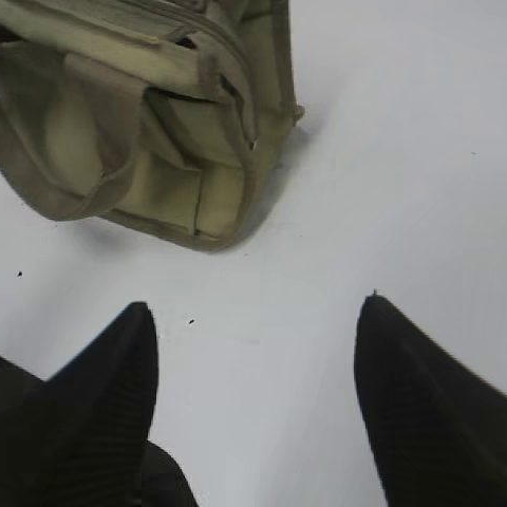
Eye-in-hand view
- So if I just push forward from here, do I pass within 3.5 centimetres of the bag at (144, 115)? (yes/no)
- No.
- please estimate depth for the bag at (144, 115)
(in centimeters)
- ~31.0 centimetres.
